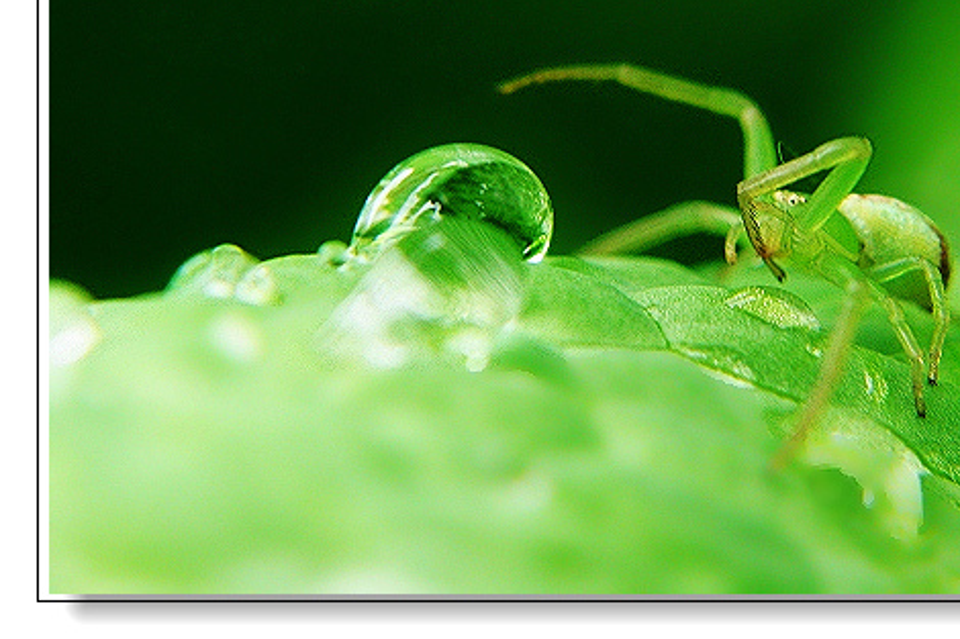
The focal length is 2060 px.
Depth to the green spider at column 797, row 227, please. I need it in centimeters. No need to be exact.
5 centimeters

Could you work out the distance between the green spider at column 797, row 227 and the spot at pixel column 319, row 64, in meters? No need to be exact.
0.02 meters

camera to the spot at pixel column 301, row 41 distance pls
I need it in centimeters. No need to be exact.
7 centimeters

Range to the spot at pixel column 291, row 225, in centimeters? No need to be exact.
7 centimeters

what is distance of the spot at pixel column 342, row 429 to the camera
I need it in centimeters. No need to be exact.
4 centimeters

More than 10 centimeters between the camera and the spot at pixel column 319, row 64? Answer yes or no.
no

